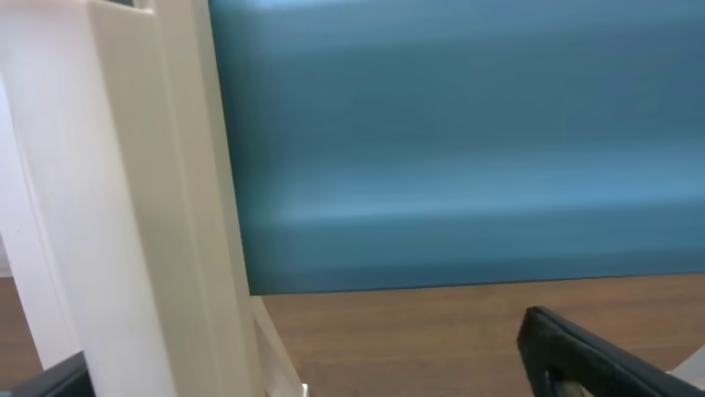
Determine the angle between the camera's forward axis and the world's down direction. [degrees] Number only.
62

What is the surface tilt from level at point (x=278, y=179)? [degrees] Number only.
75

